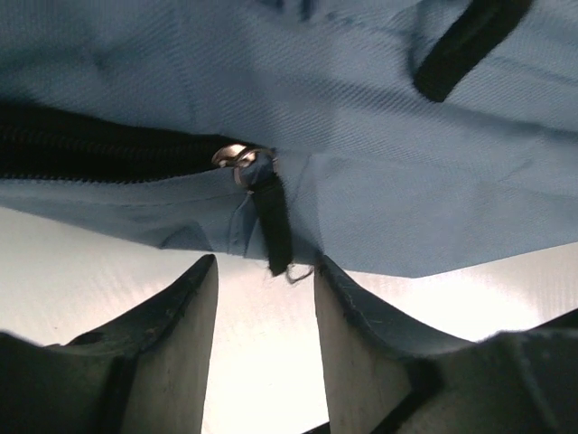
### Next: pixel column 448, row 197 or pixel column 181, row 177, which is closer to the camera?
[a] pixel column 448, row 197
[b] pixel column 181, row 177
[b]

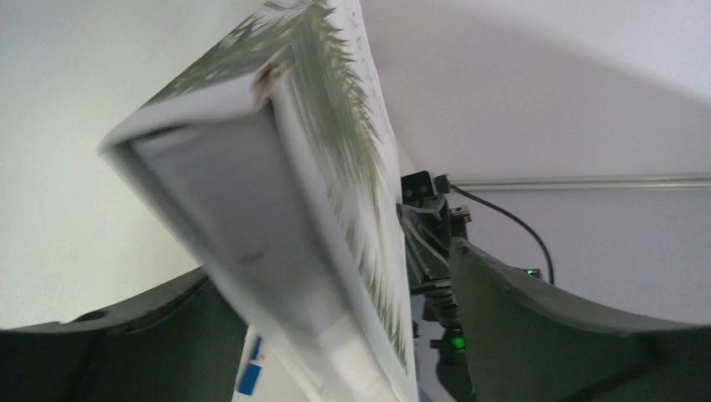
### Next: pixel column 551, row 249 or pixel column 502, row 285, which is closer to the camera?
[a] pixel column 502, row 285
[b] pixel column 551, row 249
[a]

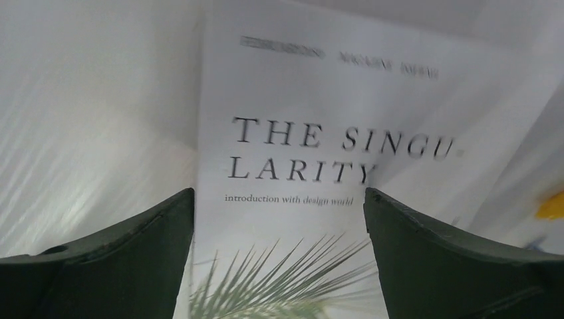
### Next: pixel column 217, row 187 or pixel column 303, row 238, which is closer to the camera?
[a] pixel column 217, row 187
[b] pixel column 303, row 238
[a]

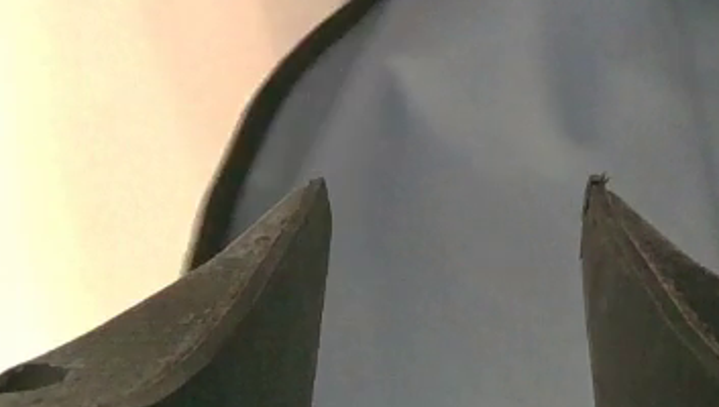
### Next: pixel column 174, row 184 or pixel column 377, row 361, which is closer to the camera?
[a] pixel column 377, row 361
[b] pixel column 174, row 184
[a]

